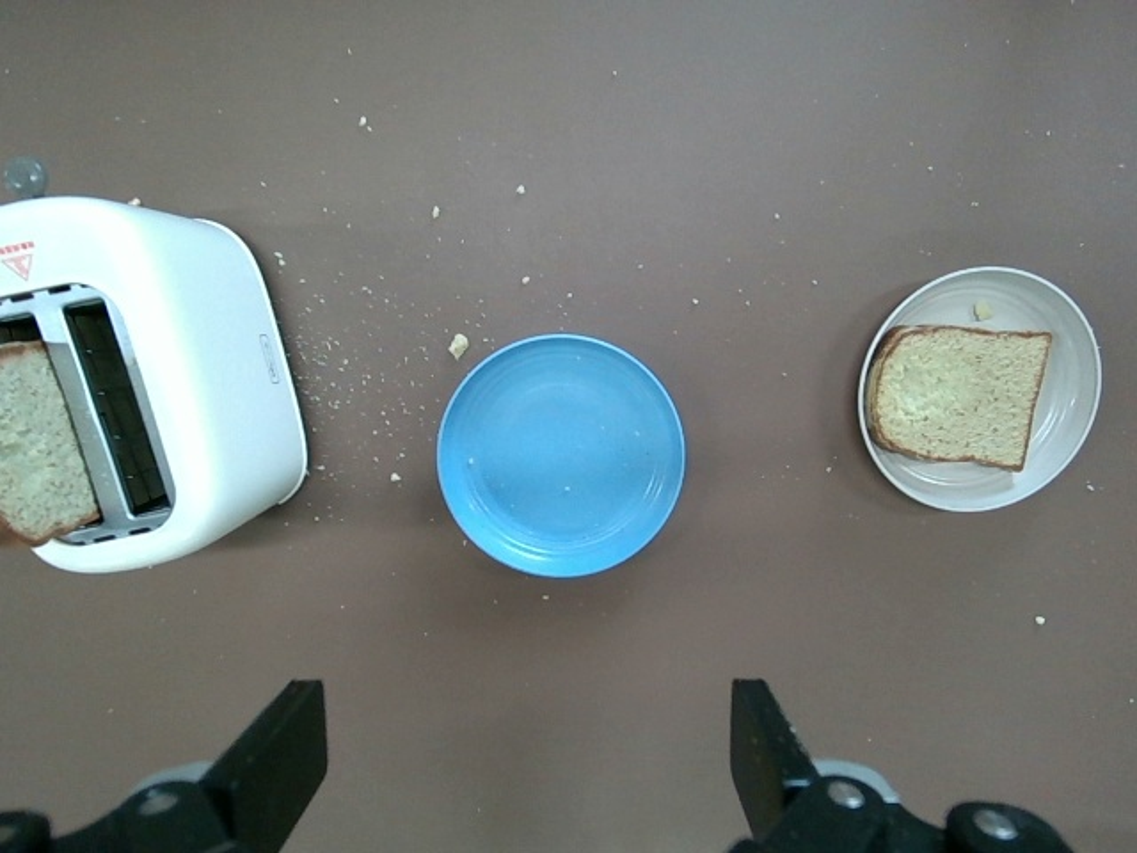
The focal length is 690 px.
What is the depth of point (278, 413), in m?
0.507
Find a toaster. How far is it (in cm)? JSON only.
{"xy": [144, 301], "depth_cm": 39.1}
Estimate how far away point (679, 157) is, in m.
0.534
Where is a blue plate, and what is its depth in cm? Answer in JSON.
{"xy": [562, 454], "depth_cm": 56.7}
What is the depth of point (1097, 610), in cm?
60.1
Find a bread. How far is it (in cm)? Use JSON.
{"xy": [953, 390], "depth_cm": 54.4}
